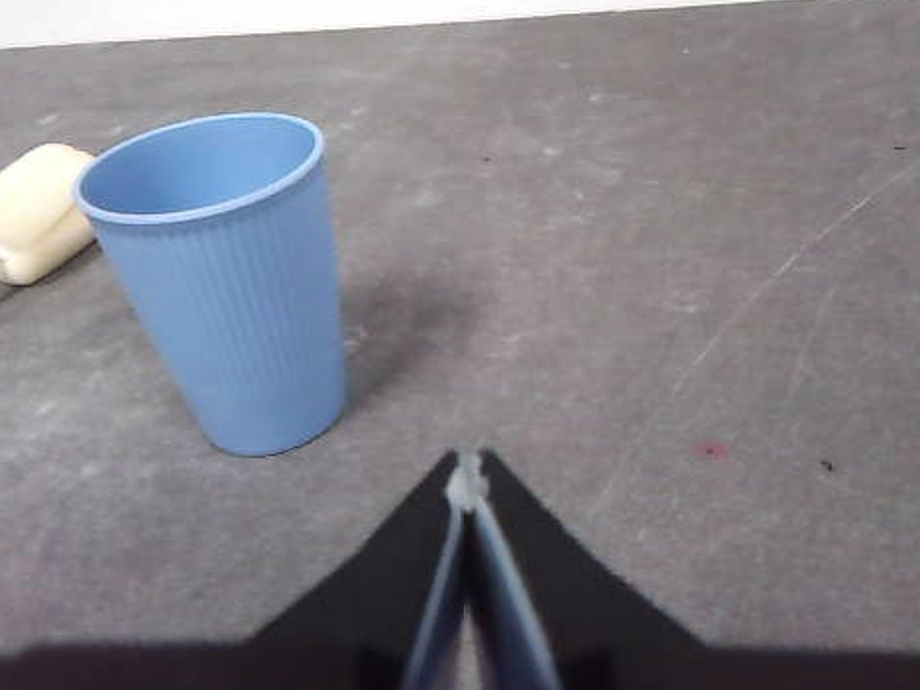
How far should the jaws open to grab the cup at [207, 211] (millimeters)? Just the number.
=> 67
